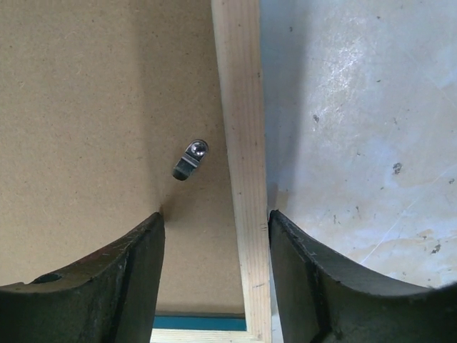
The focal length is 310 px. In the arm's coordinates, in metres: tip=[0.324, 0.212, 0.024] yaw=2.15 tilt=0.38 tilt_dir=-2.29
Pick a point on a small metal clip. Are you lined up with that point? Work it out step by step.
Small metal clip: at (196, 150)
Going straight down, the gripper lands at: (217, 211)
Error right in the picture ≈ -0.009 m
Error up in the picture ≈ 0.032 m
Picture right, in the arm's axes = (cos(yaw), sin(yaw)) = (cos(2.15), sin(2.15)) = (-0.547, 0.837)
Picture up, in the arm's axes = (-sin(yaw), cos(yaw)) = (-0.837, -0.547)
Move = error right · picture right + error up · picture up = -0.009 · (-0.547, 0.837) + 0.032 · (-0.837, -0.547) = (-0.022, -0.025) m
Goal = tip + move = (0.324, 0.212) + (-0.022, -0.025) = (0.302, 0.187) m
Distance to move = √((-0.022)² + (-0.025)²) = 0.033 m
Lined up (within 0.02 m)? 0.033 ≥ 0.02, so no
